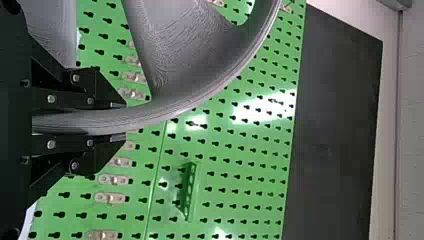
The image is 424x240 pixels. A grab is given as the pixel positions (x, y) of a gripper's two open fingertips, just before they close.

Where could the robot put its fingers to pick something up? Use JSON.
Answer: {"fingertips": [[181, 188], [201, 189]]}

